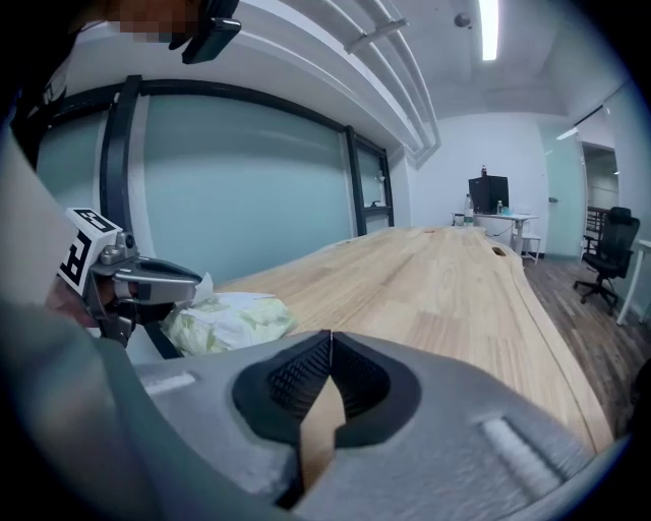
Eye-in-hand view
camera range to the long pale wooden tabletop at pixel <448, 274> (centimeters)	29.7
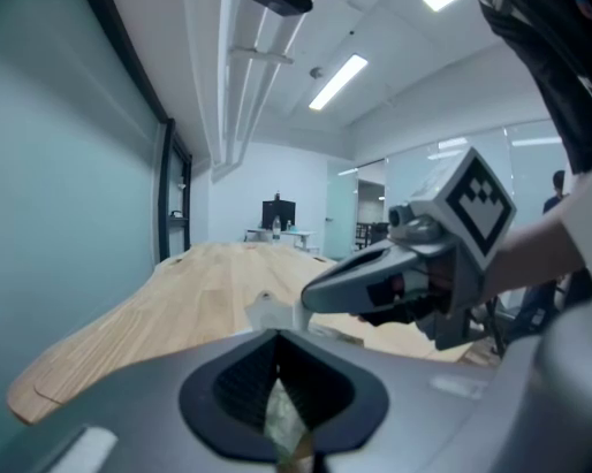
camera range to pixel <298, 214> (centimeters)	352.4
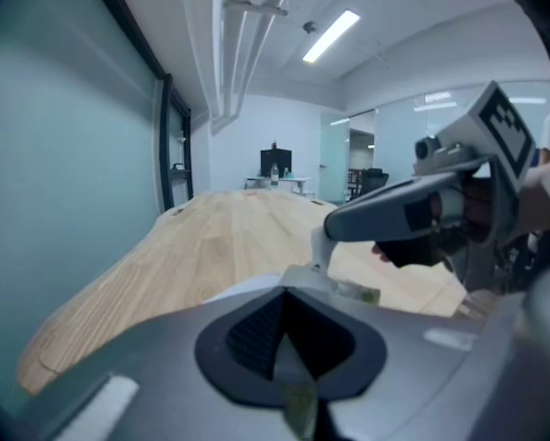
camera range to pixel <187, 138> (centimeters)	179.2
